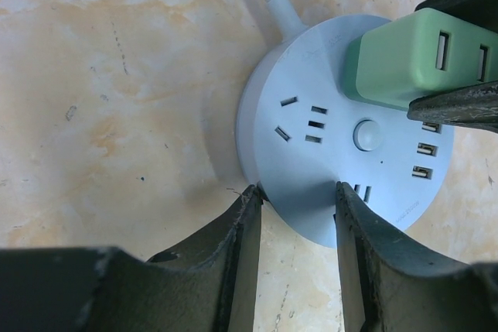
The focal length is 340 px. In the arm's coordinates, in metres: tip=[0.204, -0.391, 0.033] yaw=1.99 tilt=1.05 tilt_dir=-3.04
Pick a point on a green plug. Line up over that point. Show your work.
Green plug: pixel (430, 53)
Going straight down, the gripper lands at: (297, 189)
Gap right in the image ≈ 0.012 m
Gap up in the image ≈ 0.044 m
Image right, in the arm's axes = (cos(yaw), sin(yaw)) = (cos(1.99), sin(1.99)) = (-0.407, 0.913)
Image up, in the arm's axes = (-sin(yaw), cos(yaw)) = (-0.913, -0.407)
Move = gap right × image right + gap up × image up = 0.012 × (-0.407, 0.913) + 0.044 × (-0.913, -0.407) = (-0.045, -0.007) m
Goal = tip + move = (0.204, -0.391) + (-0.045, -0.007) = (0.159, -0.398) m
Length of the move = √((-0.045)² + (-0.007)²) = 0.046 m
Lined up already (within 0.02 m)? 0.046 ≥ 0.02, so no
